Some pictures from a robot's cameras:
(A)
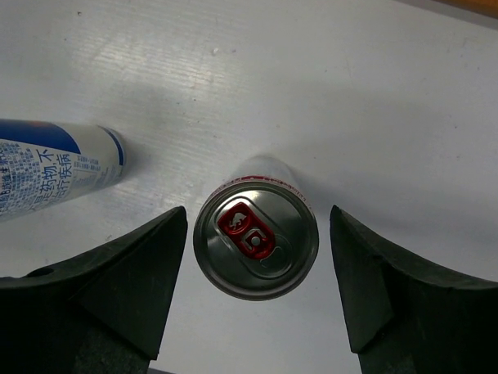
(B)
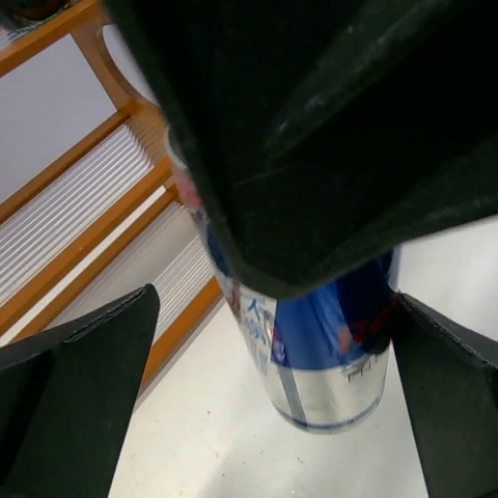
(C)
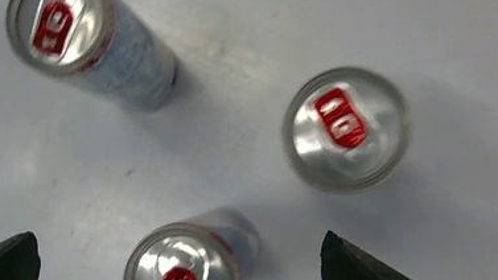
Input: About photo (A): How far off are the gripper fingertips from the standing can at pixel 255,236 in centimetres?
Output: 1.9 centimetres
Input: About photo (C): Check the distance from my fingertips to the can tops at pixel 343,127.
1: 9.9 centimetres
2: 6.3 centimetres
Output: 1
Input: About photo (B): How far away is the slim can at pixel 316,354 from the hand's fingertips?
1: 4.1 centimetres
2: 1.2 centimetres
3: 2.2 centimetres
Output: 1
